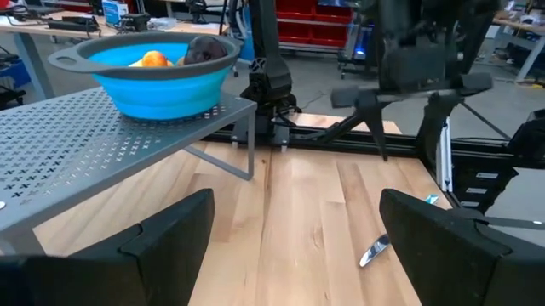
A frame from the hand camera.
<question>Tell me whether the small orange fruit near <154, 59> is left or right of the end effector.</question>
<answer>Left!</answer>
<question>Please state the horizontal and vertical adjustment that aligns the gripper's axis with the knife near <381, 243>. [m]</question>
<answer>Move the gripper 0.145 metres right and 0.204 metres down.</answer>
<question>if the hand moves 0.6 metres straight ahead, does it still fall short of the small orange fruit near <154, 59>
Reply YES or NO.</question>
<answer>NO.</answer>
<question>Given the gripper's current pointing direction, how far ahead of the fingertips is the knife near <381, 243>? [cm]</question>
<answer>It's 23.8 centimetres.</answer>
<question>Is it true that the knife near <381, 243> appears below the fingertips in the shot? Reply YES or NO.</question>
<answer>YES.</answer>
